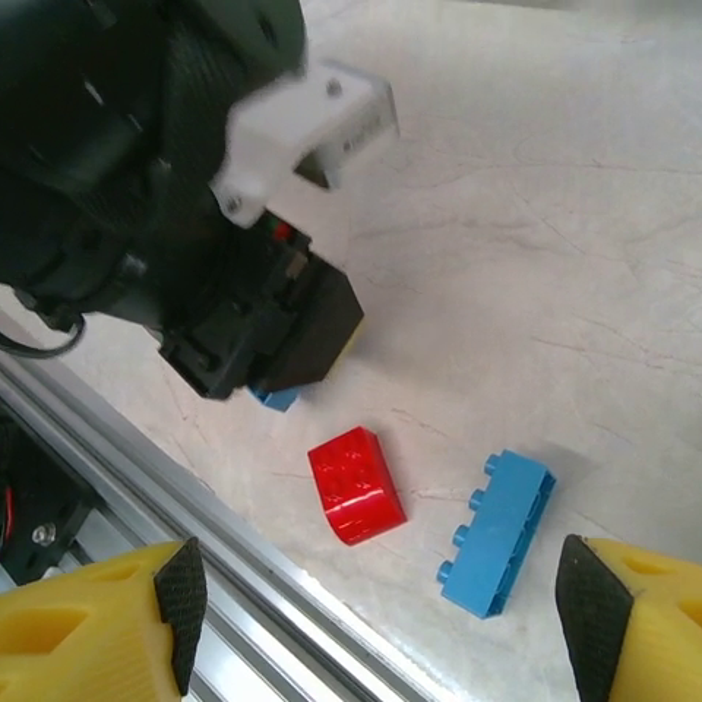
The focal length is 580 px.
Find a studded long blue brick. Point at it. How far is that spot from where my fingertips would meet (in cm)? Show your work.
Where the fingertips would meet: at (379, 569), depth ≈ 9.3 cm
Studded long blue brick: at (497, 531), depth ≈ 22.4 cm
Ahead = object depth - fingertip depth = 22.4 - 9.3 = 13.1 cm
Right of the fingertips ≈ 4.8 cm
Down from the fingertips ≈ 3.5 cm
Total distance = √(ahead² + right² + down²) = √(13.1² + 4.8² + 3.5²) = 14.4 cm
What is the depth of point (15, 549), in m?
0.353
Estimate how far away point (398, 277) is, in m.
0.321
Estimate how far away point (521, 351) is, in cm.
27.8
